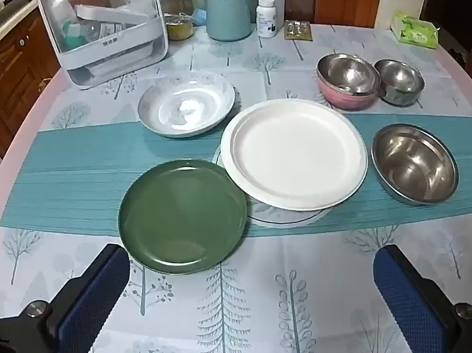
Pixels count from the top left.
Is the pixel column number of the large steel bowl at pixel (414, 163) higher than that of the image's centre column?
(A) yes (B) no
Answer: A
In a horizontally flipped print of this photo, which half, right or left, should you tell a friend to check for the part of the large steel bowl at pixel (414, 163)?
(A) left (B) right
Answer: A
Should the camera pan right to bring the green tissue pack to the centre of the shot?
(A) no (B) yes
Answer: B
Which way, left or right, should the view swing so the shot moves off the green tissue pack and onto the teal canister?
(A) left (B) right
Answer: A
